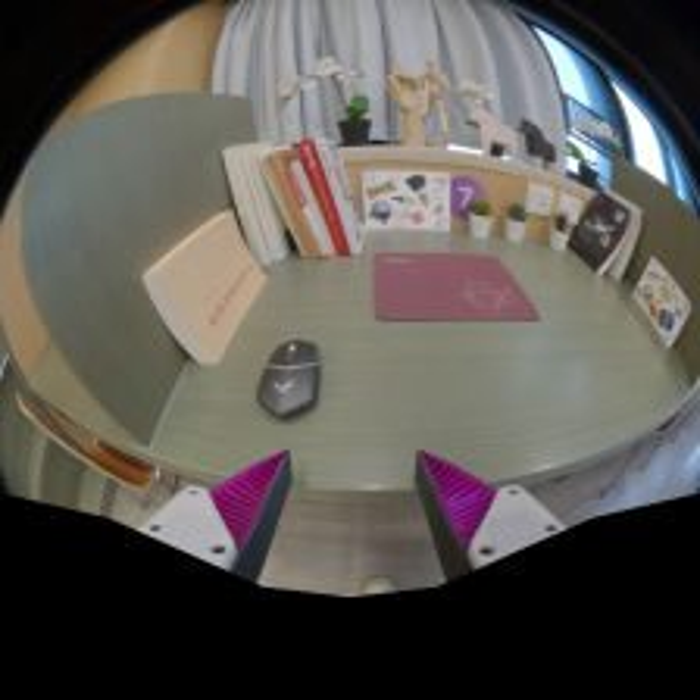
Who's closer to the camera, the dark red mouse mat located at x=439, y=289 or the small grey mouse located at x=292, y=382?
small grey mouse
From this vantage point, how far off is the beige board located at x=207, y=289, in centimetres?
33.6
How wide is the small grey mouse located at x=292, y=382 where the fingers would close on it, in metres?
0.064
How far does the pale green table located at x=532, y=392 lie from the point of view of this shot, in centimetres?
26.1
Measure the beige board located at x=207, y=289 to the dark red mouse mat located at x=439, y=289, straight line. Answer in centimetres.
34.9
